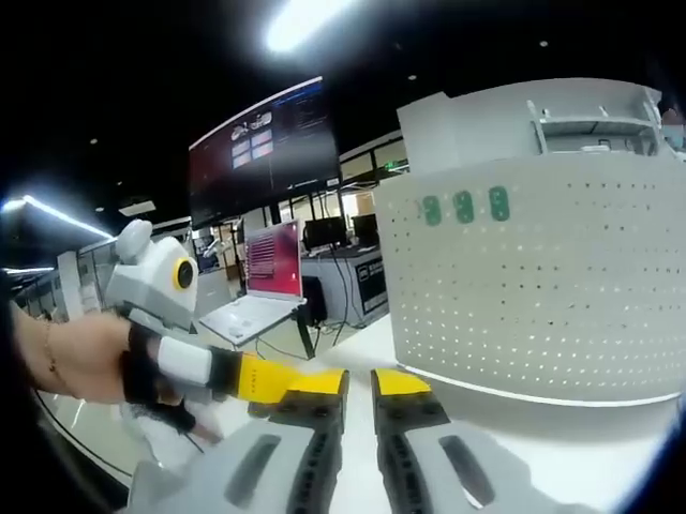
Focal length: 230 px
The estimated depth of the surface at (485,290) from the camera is 28.7 cm.
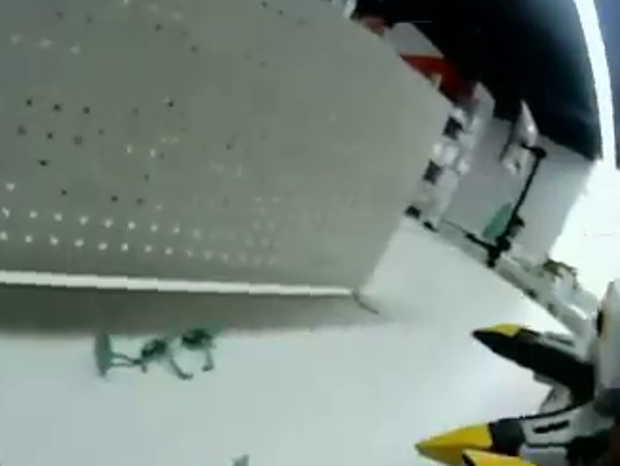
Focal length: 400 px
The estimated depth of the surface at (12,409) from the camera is 19.9 cm.
